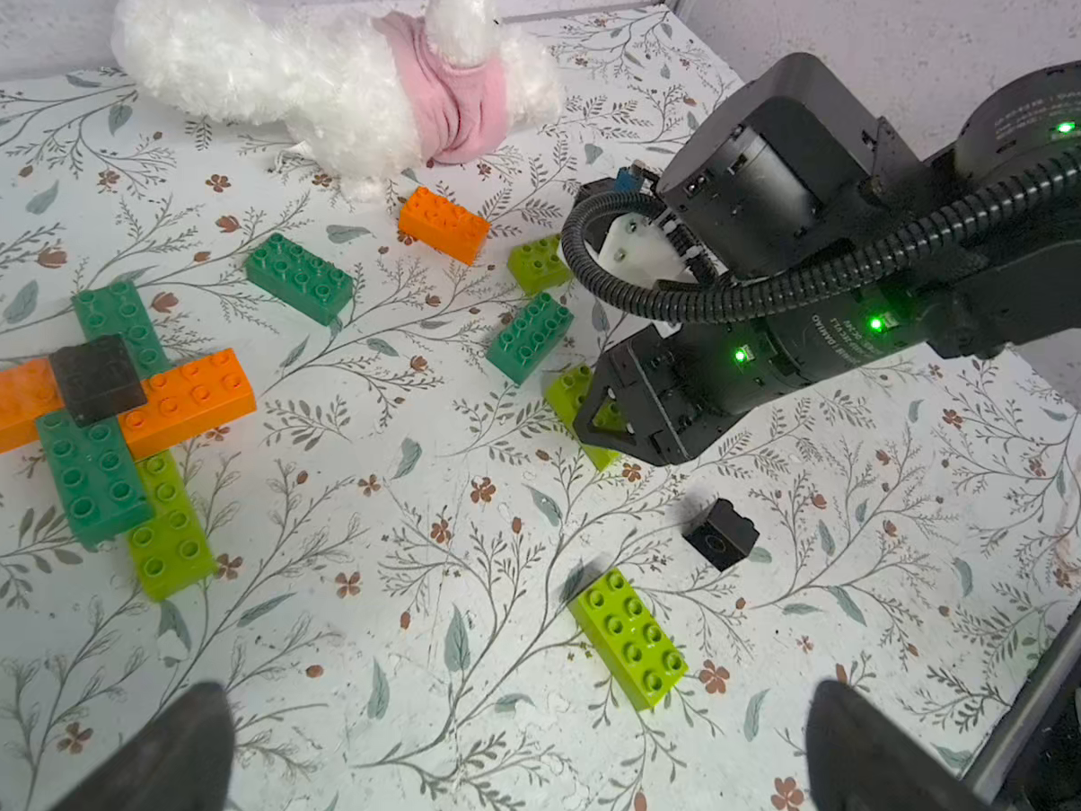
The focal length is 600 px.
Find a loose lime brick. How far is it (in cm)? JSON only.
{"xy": [627, 639], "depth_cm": 33.5}
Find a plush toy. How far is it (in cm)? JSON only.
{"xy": [325, 80], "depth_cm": 39.2}
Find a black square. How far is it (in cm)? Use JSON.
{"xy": [720, 534], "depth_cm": 37.7}
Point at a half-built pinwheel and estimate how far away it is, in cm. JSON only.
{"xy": [97, 416], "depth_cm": 30.3}
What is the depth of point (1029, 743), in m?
0.380
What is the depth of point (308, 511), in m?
0.348
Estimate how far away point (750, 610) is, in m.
0.383
